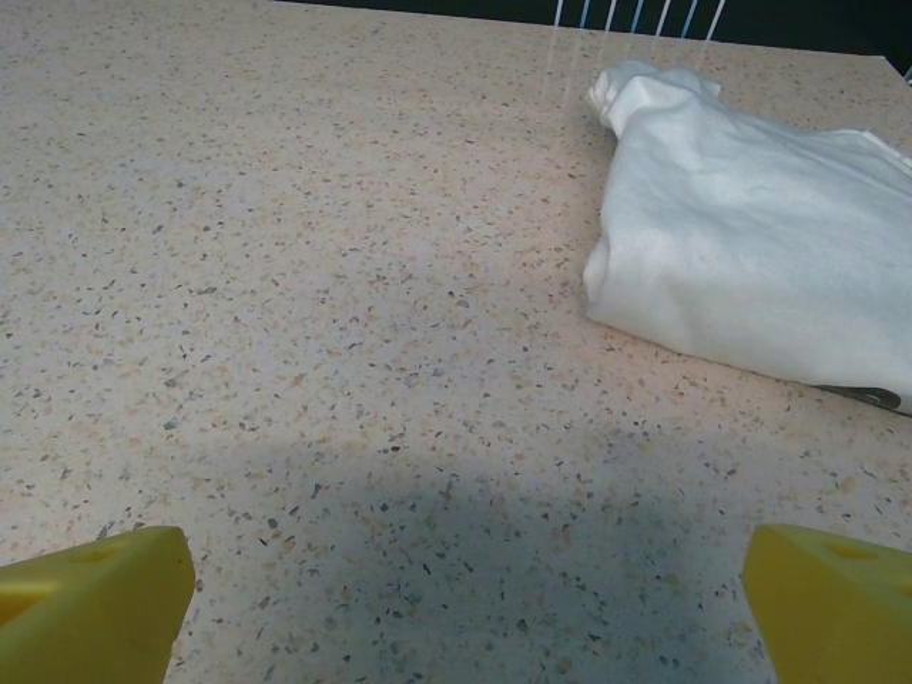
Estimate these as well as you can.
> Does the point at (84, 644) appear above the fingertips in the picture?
no
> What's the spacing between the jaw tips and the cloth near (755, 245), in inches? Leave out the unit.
6.0
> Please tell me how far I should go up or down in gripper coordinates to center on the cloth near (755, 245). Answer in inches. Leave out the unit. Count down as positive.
-0.8
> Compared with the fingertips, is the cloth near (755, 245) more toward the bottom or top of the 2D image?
top
